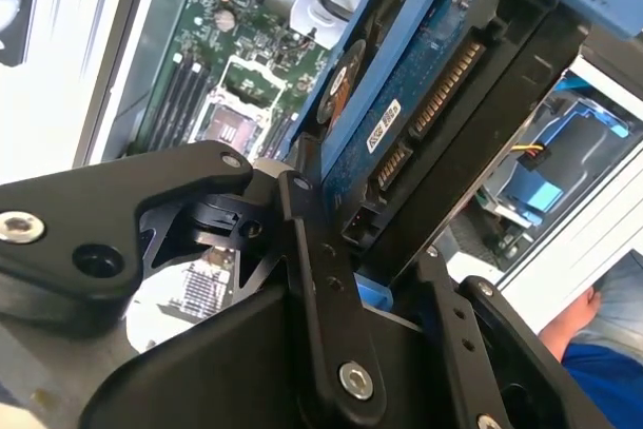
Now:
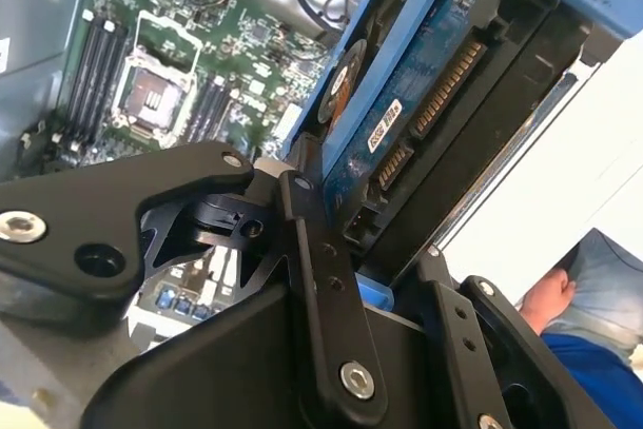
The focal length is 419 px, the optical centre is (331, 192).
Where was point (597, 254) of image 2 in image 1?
[622, 266]
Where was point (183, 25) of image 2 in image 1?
[266, 66]
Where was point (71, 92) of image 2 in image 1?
[151, 126]
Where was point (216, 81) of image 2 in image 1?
[292, 117]
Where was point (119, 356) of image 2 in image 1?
on the gripper
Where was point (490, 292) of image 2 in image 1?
on the gripper
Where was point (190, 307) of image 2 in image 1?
hidden
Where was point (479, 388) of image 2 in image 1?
on the gripper
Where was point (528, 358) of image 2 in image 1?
on the gripper
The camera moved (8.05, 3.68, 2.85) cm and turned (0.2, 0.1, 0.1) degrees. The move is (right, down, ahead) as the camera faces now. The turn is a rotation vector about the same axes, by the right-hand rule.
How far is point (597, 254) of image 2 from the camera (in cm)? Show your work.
Same point in image 1: (622, 266)
Lens distortion: small
Without the rotation = (622, 266) rotated by (-0.2, -0.1, -0.1) degrees = (621, 267)
Parallax in x = 621 - 597 = 24 px
Pixels from centre = 621 - 331 = 290 px
Depth = (focal length · move right - pixels from centre · move ahead) / parallax = (419 · 8.05 - 290 · 2.85) / 24 = (3372.95 - 826.5) / 24 = 2546.45 / 24 = 106.1 cm
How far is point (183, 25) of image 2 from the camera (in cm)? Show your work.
Same point in image 1: (266, 66)
Lens distortion: small
Without the rotation = (266, 66) rotated by (-0.2, -0.1, -0.1) degrees = (265, 68)
Parallax in x = 265 - 183 = 82 px
Pixels from centre = 265 - 331 = -66 px
Depth = (focal length · move right - pixels from centre · move ahead) / parallax = (419 · 8.05 - (-66) · 2.85) / 82 = (3372.95 - (-188.1)) / 82 = 3561.05 / 82 = 43.4 cm
